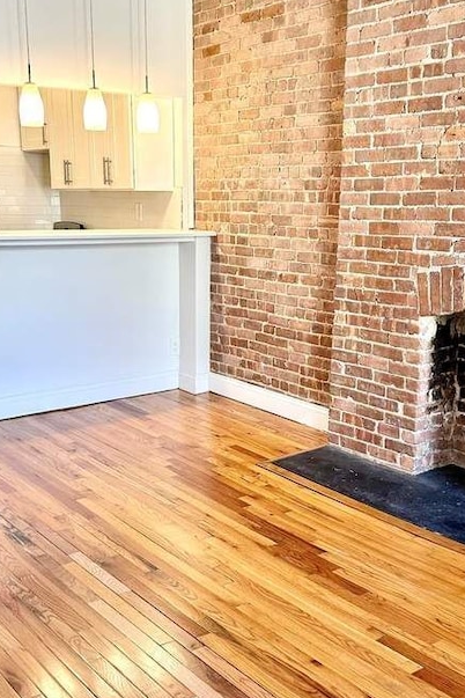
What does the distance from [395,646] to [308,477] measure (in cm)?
142

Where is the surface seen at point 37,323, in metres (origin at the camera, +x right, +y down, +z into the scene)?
(-1.16, -0.15, 4.60)

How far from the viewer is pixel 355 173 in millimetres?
3800

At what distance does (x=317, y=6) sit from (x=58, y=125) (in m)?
1.68

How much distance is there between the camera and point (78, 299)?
187 inches

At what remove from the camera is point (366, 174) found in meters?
3.74

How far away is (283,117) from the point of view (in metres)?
4.46

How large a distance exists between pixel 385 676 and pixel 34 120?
3.67 metres

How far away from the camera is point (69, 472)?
11.9 feet

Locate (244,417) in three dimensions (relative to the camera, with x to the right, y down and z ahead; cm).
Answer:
(7, 42, 463)

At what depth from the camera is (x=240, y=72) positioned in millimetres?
4770

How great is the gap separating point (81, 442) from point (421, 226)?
2059 mm

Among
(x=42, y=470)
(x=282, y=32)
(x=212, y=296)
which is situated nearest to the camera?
(x=42, y=470)

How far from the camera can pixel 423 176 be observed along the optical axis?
345cm

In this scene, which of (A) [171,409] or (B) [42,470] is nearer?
(B) [42,470]

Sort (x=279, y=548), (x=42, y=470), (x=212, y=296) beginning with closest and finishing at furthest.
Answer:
(x=279, y=548) → (x=42, y=470) → (x=212, y=296)

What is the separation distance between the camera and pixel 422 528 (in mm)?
3061

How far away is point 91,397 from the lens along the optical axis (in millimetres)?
4861

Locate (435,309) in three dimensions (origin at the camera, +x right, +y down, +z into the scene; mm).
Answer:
(923, -176, 3469)

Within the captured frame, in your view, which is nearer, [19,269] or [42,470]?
[42,470]

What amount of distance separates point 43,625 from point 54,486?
1.17 m

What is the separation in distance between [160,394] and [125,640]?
294 centimetres

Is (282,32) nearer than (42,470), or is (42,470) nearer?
(42,470)
